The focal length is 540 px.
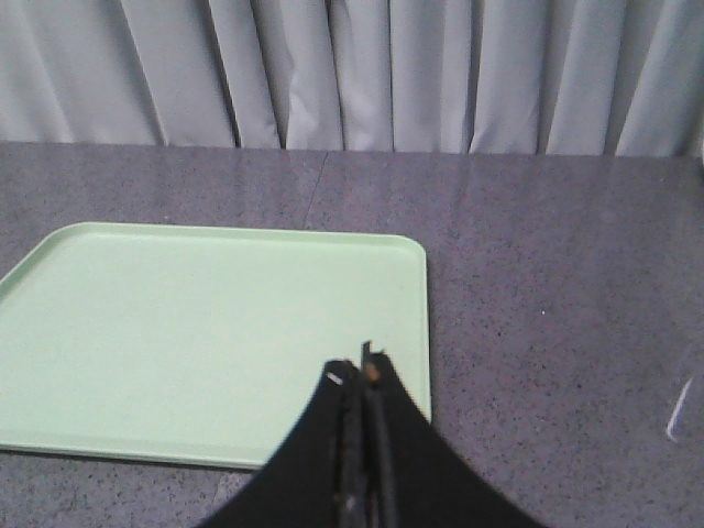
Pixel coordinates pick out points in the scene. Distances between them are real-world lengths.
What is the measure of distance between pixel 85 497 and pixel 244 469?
9.3 cm

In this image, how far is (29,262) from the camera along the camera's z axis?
1.663 ft

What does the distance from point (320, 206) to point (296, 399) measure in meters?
0.275

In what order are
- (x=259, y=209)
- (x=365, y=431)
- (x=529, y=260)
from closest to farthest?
1. (x=365, y=431)
2. (x=529, y=260)
3. (x=259, y=209)

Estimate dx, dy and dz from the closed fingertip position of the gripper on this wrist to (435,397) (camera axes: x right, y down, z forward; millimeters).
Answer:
(58, 71, 264)

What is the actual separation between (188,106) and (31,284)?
339 millimetres

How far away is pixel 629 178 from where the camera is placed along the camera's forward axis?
2.156 feet

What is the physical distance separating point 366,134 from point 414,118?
0.066 m

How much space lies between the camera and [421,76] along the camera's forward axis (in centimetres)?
68.1

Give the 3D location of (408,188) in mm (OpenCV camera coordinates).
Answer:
(71, -74, 640)

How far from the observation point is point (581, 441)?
0.351 m

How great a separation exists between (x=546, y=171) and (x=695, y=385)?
0.348 m

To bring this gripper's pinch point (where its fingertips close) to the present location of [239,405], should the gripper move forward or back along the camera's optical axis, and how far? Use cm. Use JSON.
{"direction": "forward", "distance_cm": 25.5}

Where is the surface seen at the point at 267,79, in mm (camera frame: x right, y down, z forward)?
(-106, -226, 716)

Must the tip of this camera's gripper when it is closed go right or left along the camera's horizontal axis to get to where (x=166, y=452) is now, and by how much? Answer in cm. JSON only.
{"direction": "left", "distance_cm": 11.5}

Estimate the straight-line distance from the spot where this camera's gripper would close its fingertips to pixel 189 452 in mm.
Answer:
260

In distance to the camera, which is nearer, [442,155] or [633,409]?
[633,409]

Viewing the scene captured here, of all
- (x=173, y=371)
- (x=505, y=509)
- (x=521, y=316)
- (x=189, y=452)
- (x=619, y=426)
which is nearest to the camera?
(x=505, y=509)

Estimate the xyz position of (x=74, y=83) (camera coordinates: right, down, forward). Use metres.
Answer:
(-0.370, -0.227, 0.737)

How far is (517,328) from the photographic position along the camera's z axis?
43.8 centimetres

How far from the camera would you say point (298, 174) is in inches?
26.61

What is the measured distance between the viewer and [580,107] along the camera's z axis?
680mm

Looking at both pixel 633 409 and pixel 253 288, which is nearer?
pixel 633 409

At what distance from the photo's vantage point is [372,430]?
8.6cm

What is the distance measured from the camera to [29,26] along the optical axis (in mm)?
697

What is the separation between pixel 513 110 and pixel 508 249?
0.793 ft

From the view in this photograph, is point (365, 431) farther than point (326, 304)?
No
